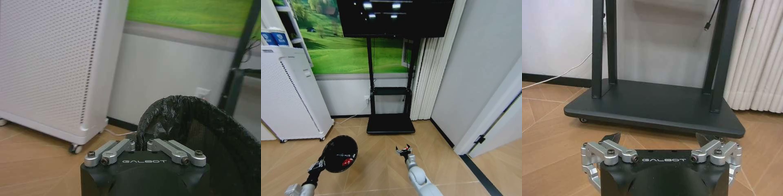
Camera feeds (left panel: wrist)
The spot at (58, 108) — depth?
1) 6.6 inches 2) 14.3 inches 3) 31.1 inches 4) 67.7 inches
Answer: 3) 31.1 inches
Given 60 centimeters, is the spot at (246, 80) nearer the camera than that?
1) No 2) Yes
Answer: 1) No
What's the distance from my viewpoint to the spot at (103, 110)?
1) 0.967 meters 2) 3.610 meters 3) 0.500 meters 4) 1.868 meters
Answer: 1) 0.967 meters
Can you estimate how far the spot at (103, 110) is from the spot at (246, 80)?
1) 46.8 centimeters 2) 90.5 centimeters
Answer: 2) 90.5 centimeters
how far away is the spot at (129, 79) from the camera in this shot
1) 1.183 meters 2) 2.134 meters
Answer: 1) 1.183 meters
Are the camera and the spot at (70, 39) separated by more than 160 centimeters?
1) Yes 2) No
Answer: 2) No
